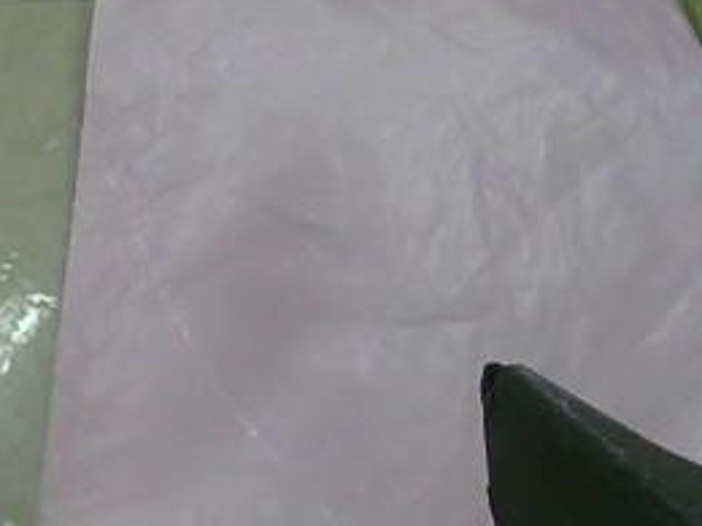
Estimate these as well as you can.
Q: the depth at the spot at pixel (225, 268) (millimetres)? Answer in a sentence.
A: The spot at pixel (225, 268) lies at roughly 330 mm from the camera.
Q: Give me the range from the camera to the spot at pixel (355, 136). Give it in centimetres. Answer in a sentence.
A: Seen from the camera, the spot at pixel (355, 136) lies at a depth of 33.5 cm.
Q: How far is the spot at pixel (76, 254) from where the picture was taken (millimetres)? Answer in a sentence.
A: In this image, the depth of the spot at pixel (76, 254) is roughly 325 mm.
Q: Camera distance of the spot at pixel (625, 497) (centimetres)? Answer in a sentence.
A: The camera sees the spot at pixel (625, 497) at a depth of 10.2 cm.
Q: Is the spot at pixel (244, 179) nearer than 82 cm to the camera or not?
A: Yes.
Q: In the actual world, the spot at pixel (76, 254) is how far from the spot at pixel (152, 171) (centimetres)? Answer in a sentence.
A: Measured in 3D, the distance from the spot at pixel (76, 254) to the spot at pixel (152, 171) is 3.6 cm.
